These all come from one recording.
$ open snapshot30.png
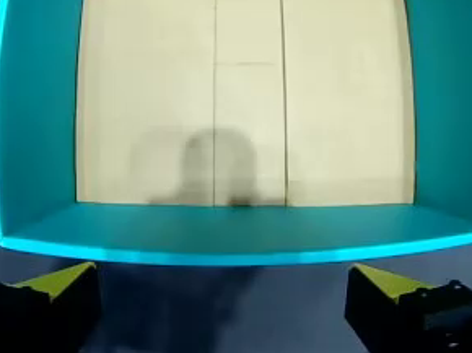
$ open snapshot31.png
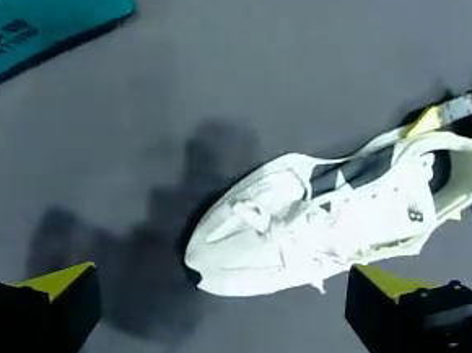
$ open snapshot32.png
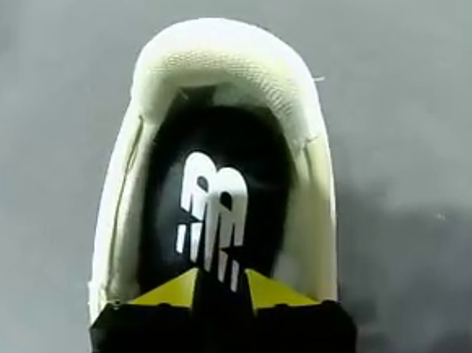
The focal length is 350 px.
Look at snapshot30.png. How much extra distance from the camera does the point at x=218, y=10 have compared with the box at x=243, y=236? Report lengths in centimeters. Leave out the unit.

7.7

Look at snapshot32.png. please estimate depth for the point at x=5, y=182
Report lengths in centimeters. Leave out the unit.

18.4

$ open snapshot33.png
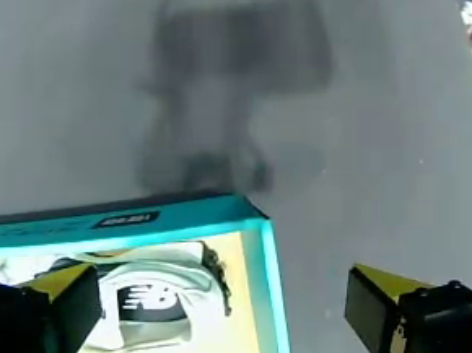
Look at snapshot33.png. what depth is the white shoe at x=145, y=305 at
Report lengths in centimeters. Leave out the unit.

31.3

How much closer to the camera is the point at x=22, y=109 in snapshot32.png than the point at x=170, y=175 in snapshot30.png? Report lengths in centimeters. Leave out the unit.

14.0

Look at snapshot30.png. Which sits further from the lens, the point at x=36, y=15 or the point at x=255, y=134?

point at x=255, y=134

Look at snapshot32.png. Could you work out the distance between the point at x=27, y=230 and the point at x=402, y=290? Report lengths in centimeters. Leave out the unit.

23.3

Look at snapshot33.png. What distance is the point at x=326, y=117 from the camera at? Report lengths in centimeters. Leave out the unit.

37.3

